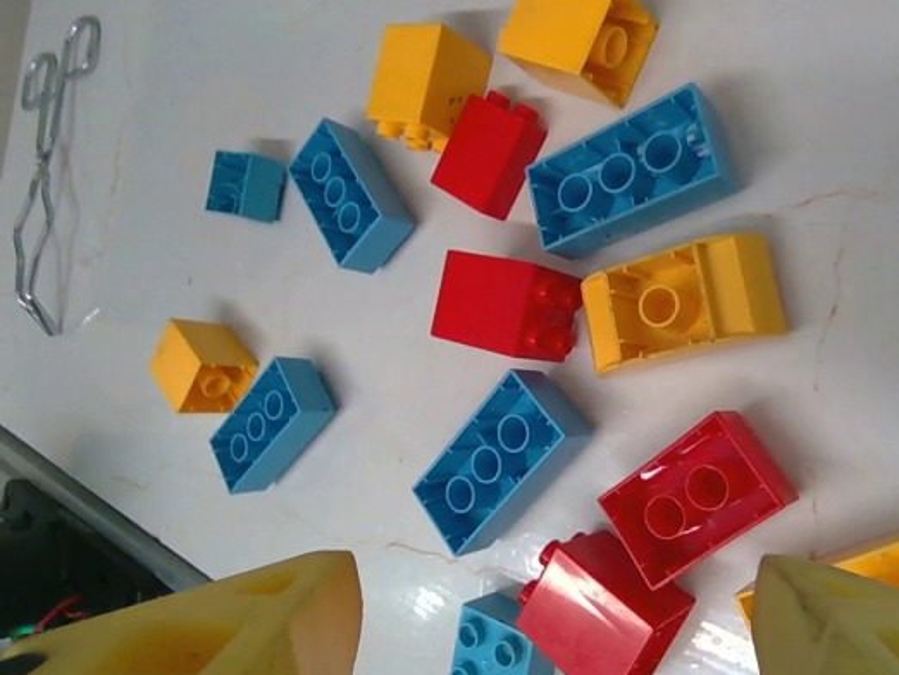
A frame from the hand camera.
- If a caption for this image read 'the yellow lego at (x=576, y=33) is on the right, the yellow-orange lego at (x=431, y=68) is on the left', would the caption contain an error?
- No.
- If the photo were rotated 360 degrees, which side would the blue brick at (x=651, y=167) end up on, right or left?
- Right.
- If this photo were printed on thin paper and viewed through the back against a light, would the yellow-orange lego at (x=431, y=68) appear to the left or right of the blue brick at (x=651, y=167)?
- Right.
